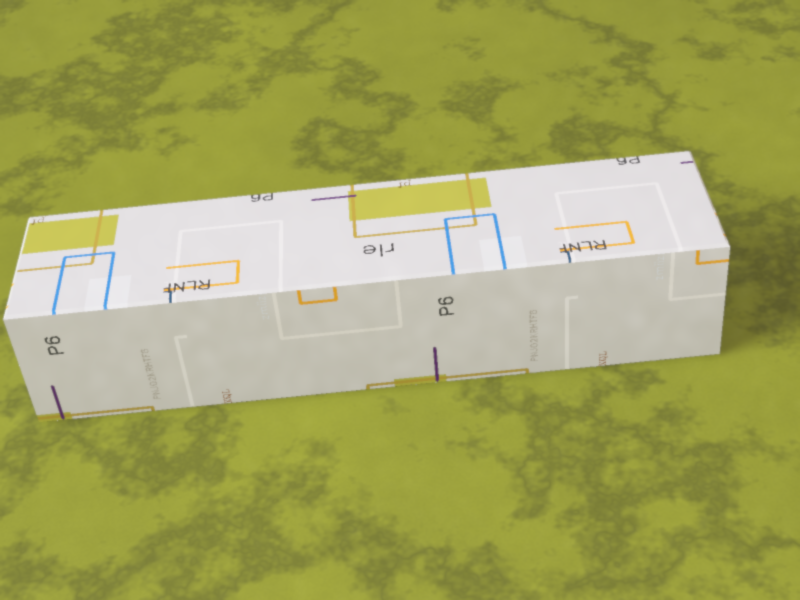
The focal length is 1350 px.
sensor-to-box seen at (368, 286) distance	13.9 inches
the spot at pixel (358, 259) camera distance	14.2 inches
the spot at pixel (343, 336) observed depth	14.3 inches
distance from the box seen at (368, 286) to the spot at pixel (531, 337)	1.9 inches
